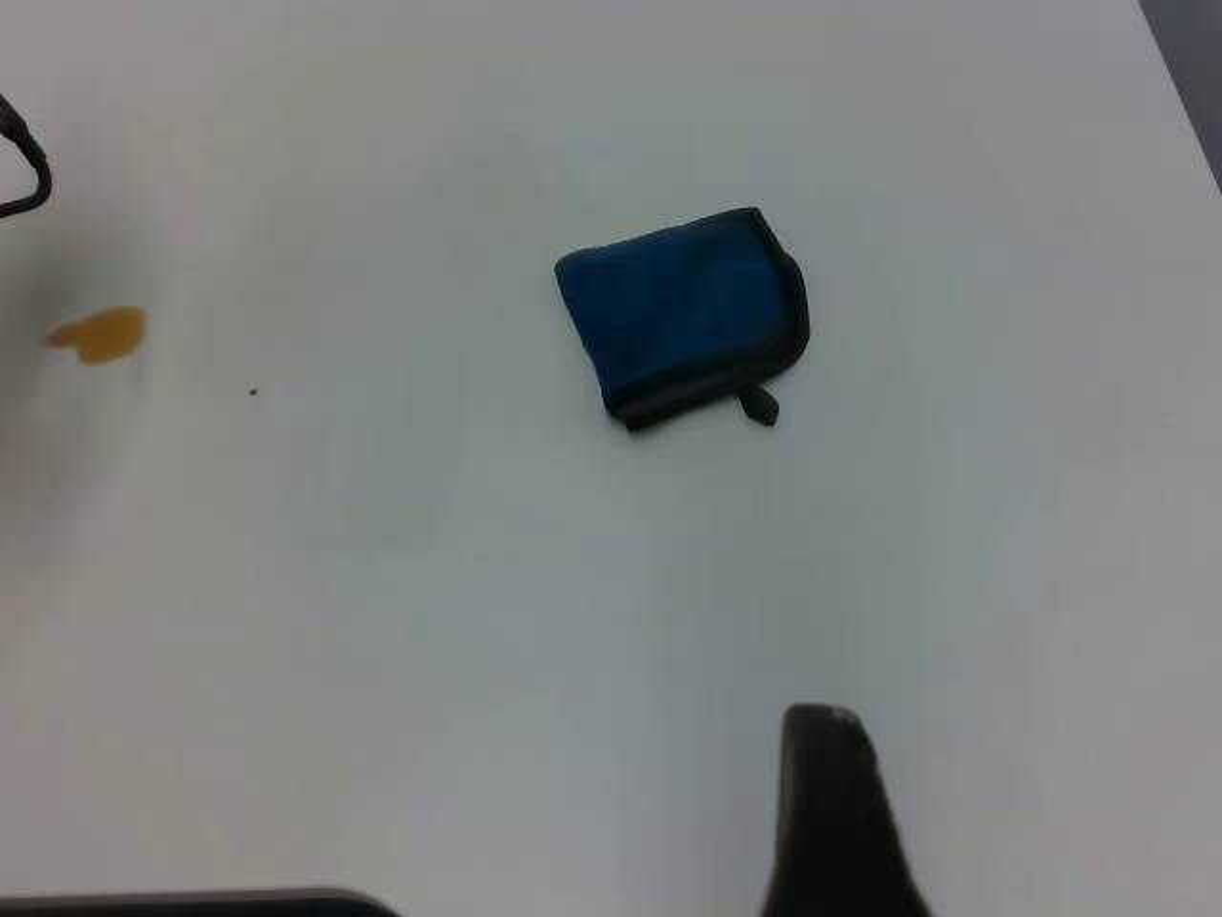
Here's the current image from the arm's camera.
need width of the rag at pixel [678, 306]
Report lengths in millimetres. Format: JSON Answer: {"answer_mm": 113}
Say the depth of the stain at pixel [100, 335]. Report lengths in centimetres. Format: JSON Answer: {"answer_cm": 60.5}
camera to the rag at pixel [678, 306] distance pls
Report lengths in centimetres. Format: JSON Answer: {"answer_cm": 57.4}
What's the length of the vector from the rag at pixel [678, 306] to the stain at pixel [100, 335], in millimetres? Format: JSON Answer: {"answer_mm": 299}
